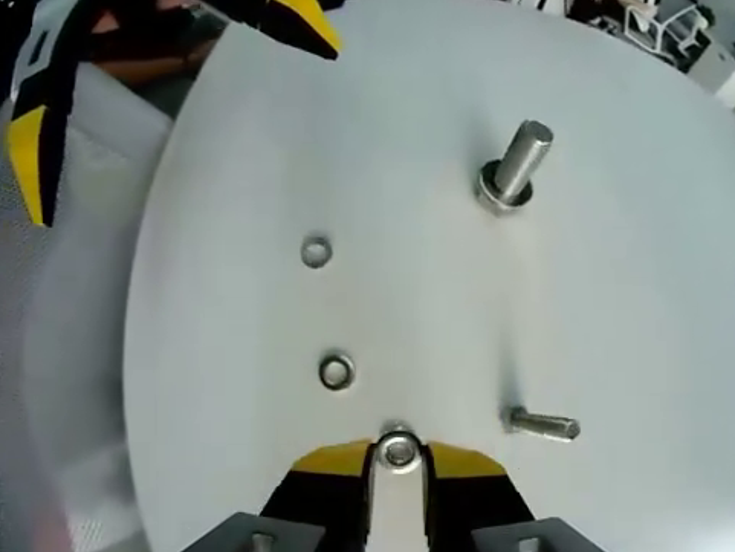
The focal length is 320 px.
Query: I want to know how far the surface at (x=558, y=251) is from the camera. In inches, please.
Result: about 7.1in
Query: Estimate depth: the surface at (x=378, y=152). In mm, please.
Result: about 209mm
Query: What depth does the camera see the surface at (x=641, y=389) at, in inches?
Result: about 5.8in
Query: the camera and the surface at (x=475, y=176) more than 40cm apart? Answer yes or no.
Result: no
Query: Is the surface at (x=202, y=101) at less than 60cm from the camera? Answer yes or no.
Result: yes
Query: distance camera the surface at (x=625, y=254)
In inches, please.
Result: about 7.1in
